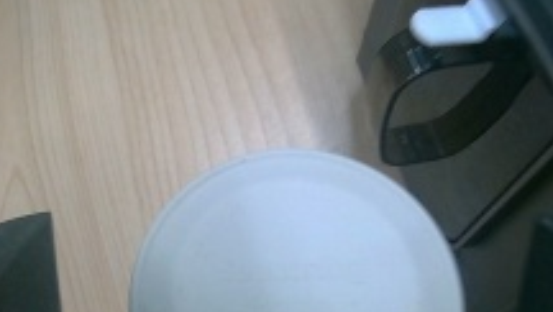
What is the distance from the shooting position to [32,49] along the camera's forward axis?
0.378 metres

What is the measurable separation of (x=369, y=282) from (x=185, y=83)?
252 mm

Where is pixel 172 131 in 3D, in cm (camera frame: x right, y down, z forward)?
(-6.5, -1.5, 34.7)

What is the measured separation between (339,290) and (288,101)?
0.757 ft

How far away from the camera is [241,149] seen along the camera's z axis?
341 mm

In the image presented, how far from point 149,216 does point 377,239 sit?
0.198 meters

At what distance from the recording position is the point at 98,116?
0.351 m

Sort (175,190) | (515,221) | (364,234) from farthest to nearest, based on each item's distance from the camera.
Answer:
1. (175,190)
2. (515,221)
3. (364,234)

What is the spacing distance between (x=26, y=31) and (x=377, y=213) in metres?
0.327

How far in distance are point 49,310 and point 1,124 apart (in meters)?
0.295

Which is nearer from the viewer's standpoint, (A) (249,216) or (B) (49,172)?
(A) (249,216)

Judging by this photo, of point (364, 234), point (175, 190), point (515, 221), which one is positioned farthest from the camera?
point (175, 190)

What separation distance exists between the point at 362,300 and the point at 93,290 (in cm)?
20.4

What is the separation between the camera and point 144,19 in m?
0.395

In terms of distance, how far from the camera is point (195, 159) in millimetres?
337

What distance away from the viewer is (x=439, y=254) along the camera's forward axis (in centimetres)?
14.6

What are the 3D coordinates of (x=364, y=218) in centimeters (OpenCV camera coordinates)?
(2.3, 1.7, 15.0)

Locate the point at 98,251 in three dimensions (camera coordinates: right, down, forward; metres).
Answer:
(-0.101, 0.055, 0.307)

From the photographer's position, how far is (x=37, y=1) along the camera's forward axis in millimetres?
403

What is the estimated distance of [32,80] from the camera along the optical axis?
36.4 centimetres

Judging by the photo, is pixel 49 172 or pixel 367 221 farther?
pixel 49 172

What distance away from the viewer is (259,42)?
1.265 feet
